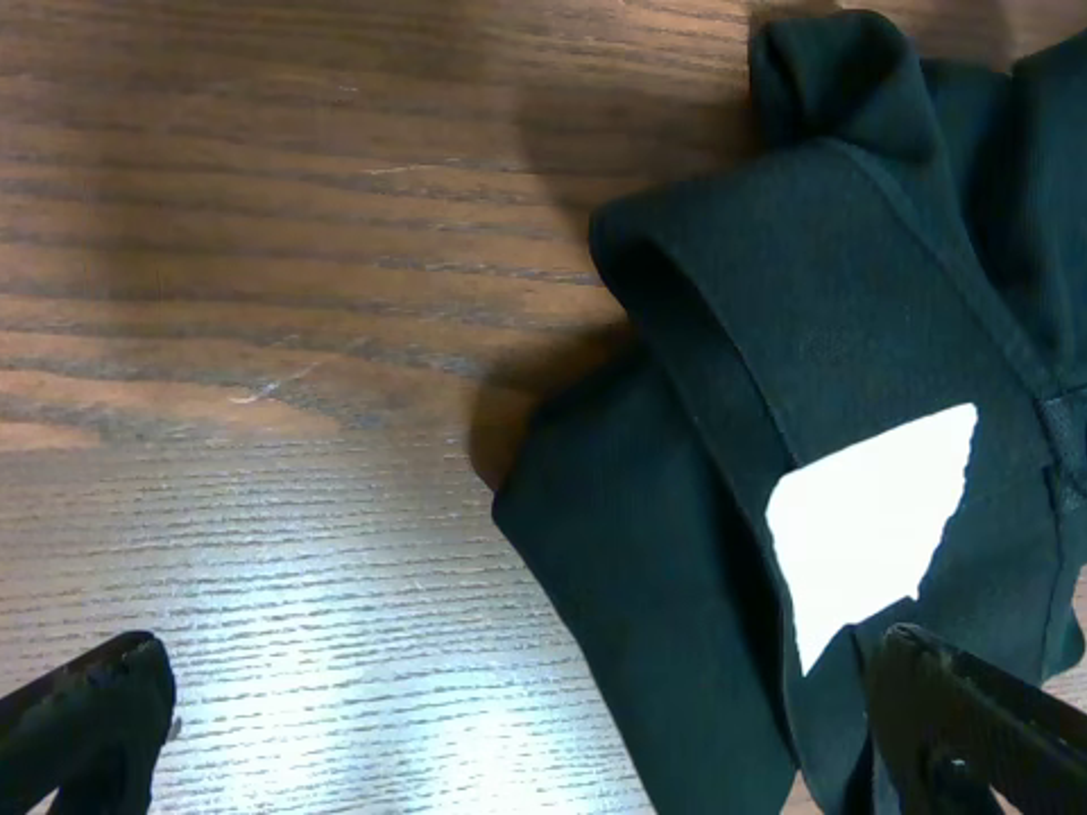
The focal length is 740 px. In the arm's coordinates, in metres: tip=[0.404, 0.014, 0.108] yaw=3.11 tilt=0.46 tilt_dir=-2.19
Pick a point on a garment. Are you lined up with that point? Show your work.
Garment: at (940, 261)
Going straight down, the gripper lands at: (408, 496)
Gap right in the picture ≈ 0.110 m
Gap up in the picture ≈ 0.063 m
Picture right, in the arm's axes = (cos(yaw), sin(yaw)) = (cos(3.11), sin(3.11)) = (-1.000, 0.032)
Picture up, in the arm's axes = (-sin(yaw), cos(yaw)) = (-0.032, -1.000)
Move = gap right × picture right + gap up × picture up = 0.110 × (-1.000, 0.032) + 0.063 × (-0.032, -1.000) = (-0.112, -0.059) m
Target = tip + move = (0.404, 0.014) + (-0.112, -0.059) = (0.292, -0.045) m
Distance to move = √((-0.112)² + (-0.059)²) = 0.127 m
Lined up (within 0.02 m)? 0.127 ≥ 0.02, so no
